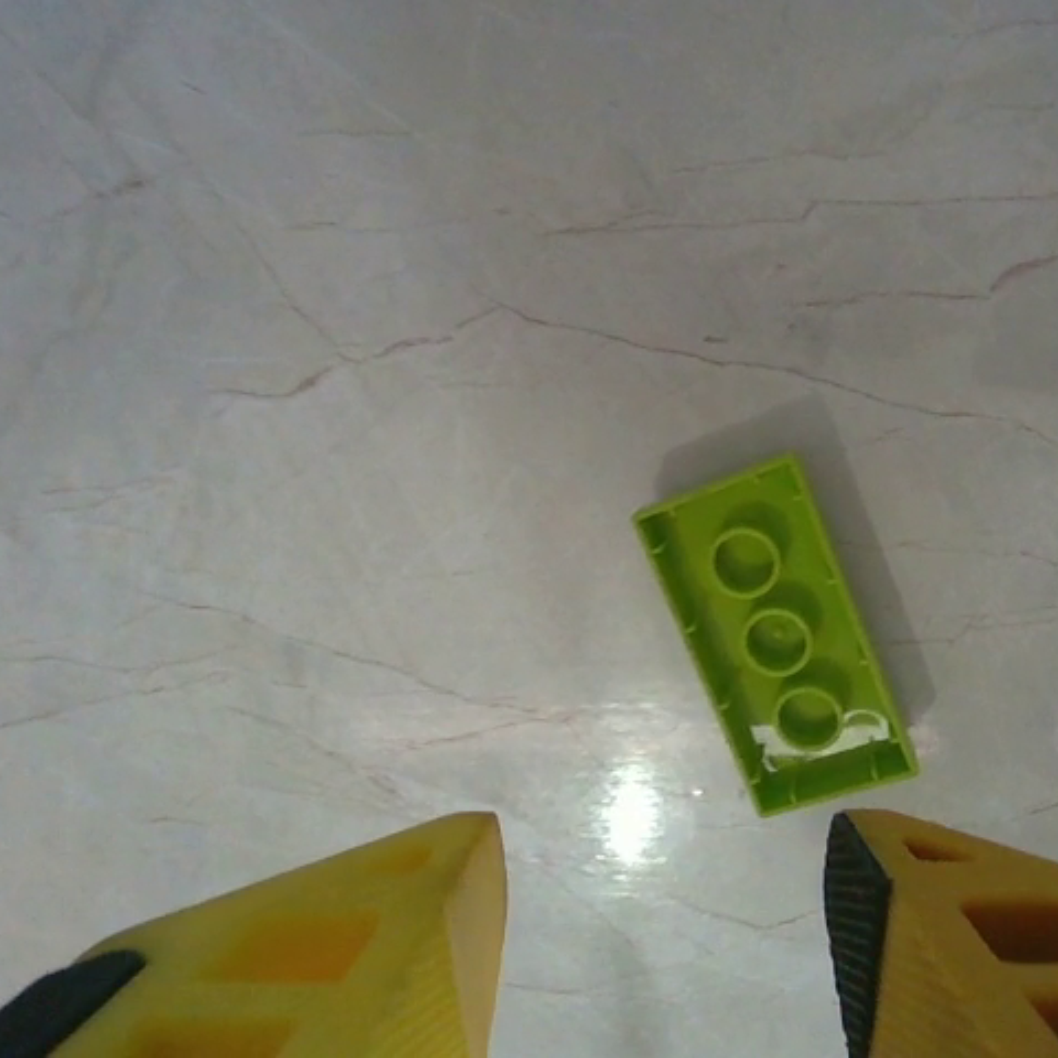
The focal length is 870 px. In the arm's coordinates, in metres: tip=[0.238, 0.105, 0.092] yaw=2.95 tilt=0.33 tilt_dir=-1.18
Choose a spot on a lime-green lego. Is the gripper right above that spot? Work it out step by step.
Lime-green lego: at (774, 633)
Where the gripper would land: (737, 645)
Gap right in the picture ≈ 0.008 m
Gap up in the picture ≈ 0.003 m
Picture right, in the arm's axes = (cos(yaw), sin(yaw)) = (cos(2.95), sin(2.95)) = (-0.982, 0.190)
Picture up, in the arm's axes = (-sin(yaw), cos(yaw)) = (-0.190, -0.982)
Move = gap right × picture right + gap up × picture up = 0.008 × (-0.982, 0.190) + 0.003 × (-0.190, -0.982) = (-0.008, -0.001) m
Target = tip + move = (0.238, 0.105) + (-0.008, -0.001) = (0.230, 0.104) m
Length of the move = √((-0.008)² + (-0.001)²) = 0.008 m
Lined up (within 0.02 m)? 0.008 < 0.02, so yes
